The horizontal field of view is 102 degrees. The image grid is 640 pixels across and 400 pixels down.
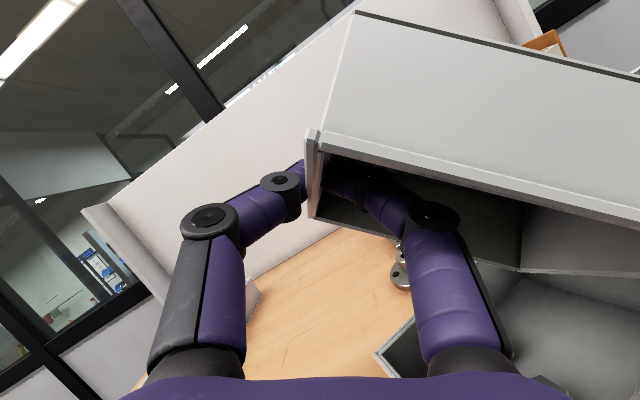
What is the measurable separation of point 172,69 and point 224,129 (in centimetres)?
22.9

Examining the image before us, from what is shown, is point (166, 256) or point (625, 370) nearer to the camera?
point (625, 370)

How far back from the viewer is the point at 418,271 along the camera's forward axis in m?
0.076

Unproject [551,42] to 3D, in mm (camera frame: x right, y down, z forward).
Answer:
(342, -233, 384)

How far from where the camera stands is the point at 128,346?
93.4 cm

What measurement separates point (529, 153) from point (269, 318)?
0.491 m

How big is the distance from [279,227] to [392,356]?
1.734ft

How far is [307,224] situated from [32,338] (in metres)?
1.115

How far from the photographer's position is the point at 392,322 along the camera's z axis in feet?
0.951

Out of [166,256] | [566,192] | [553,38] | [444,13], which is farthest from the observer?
[166,256]

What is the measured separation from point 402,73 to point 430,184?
128 mm

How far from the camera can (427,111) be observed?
7.4 cm

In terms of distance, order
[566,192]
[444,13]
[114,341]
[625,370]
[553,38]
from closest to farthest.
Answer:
[566,192], [625,370], [553,38], [444,13], [114,341]

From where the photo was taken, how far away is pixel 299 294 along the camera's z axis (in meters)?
0.490

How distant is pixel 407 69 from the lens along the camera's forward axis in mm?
77

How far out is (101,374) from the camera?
3.196ft

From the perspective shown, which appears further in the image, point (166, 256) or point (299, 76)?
point (166, 256)

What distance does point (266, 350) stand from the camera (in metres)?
0.392

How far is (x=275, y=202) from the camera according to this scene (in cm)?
10.4

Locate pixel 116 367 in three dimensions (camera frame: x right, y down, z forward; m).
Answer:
(-0.752, 0.619, 0.961)

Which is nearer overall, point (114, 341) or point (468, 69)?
point (468, 69)

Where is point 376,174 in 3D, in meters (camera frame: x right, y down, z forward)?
(0.025, -0.011, 0.116)

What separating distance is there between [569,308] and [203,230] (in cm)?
25.8
